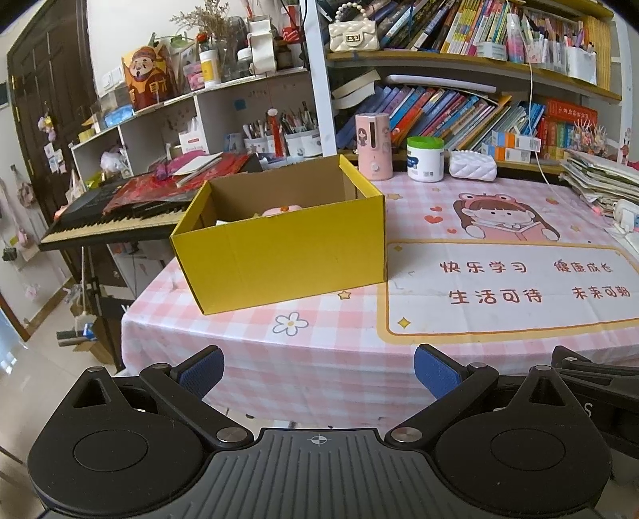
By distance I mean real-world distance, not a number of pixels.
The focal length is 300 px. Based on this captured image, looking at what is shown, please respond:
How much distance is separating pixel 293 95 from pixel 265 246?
0.86 meters

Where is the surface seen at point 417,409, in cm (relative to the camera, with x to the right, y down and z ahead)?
(12.2, 17.0, 33.6)

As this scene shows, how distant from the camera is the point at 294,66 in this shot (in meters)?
0.71

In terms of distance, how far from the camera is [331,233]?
324 millimetres

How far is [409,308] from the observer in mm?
336

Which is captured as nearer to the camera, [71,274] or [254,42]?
[254,42]

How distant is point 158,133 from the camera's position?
106.3 centimetres

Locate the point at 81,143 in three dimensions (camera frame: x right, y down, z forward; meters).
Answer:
(-1.064, -0.586, 0.905)

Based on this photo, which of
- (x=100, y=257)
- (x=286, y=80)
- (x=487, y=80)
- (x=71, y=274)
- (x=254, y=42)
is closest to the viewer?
(x=254, y=42)

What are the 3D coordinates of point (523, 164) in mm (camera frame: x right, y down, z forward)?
(574, -315, 655)

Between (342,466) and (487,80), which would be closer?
(342,466)

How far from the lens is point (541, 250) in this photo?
0.39 meters

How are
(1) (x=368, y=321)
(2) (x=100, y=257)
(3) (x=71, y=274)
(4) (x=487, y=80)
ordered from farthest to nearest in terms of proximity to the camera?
(3) (x=71, y=274), (2) (x=100, y=257), (4) (x=487, y=80), (1) (x=368, y=321)

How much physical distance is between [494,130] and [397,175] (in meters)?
0.34

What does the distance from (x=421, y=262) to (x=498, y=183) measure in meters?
0.44

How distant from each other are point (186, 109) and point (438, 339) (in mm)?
1253

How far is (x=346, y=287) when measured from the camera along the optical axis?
0.37 metres

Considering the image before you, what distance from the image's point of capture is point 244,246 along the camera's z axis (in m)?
0.32

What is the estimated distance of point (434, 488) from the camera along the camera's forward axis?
0.04 metres

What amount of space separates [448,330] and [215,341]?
0.27 meters

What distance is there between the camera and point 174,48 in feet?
2.64

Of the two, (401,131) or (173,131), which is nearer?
(401,131)

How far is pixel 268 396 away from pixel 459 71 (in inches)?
36.36
